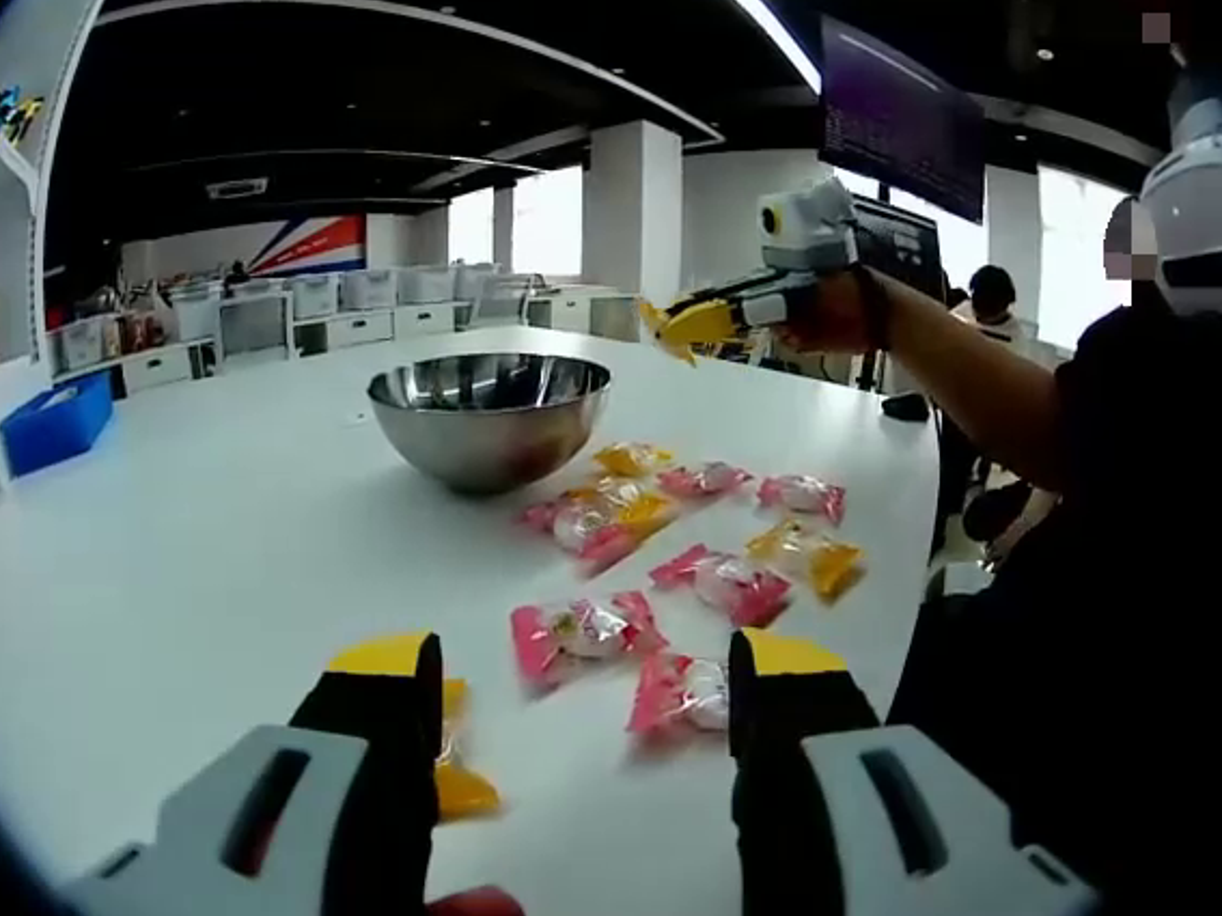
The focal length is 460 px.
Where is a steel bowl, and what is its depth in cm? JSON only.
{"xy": [488, 423], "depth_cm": 27.9}
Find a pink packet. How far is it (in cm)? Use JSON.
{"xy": [736, 585], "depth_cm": 22.6}
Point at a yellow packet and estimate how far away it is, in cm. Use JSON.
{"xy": [802, 552], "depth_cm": 25.3}
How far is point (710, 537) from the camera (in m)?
0.30
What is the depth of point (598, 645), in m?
0.19
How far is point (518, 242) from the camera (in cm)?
572.7
